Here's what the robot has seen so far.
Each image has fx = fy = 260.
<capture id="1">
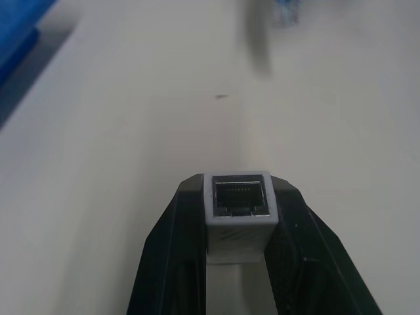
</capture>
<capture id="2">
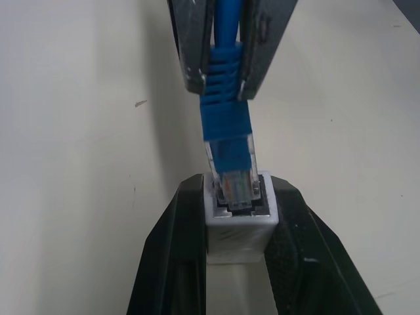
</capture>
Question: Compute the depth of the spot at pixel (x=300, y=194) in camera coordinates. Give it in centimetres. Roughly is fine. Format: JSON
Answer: {"value_cm": 8}

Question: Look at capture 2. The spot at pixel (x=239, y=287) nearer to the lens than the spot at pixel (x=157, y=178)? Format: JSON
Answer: {"value": true}

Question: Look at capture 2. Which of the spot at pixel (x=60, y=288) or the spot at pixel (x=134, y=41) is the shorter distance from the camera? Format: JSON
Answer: {"value": "spot at pixel (x=60, y=288)"}

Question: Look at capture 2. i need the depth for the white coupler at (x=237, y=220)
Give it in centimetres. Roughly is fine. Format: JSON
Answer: {"value_cm": 7}

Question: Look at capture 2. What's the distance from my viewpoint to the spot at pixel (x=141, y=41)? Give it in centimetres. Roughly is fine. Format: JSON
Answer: {"value_cm": 16}

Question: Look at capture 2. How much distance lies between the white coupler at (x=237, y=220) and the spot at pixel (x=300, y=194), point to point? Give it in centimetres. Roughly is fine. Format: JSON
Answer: {"value_cm": 2}

